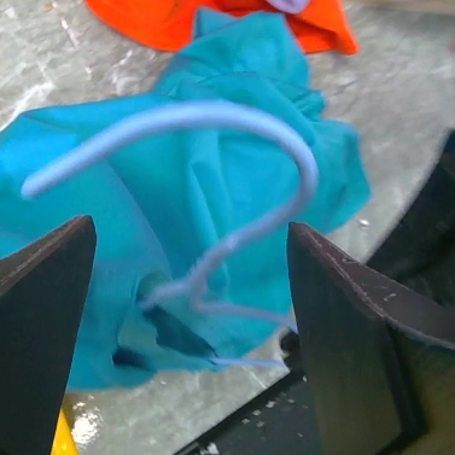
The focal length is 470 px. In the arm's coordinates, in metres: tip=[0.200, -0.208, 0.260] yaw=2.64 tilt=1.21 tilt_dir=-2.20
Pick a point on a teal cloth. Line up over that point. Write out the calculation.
Teal cloth: at (175, 190)
Spot straight below the gripper: (105, 287)
Error right in the image ≈ 0.035 m
Error up in the image ≈ 0.061 m
Image right, in the arm's axes = (cos(yaw), sin(yaw)) = (cos(2.64), sin(2.64)) = (-0.877, 0.481)
Image up, in the arm's axes = (-sin(yaw), cos(yaw)) = (-0.481, -0.877)
Move = error right × image right + error up × image up = 0.035 × (-0.877, 0.481) + 0.061 × (-0.481, -0.877) = (-0.060, -0.037) m
New position = tip + move = (0.200, -0.208) + (-0.060, -0.037) = (0.140, -0.245) m
Length of the move = √((-0.060)² + (-0.037)²) = 0.070 m
Lined up before the move (within 0.02 m)? 0.070 ≥ 0.02, so no
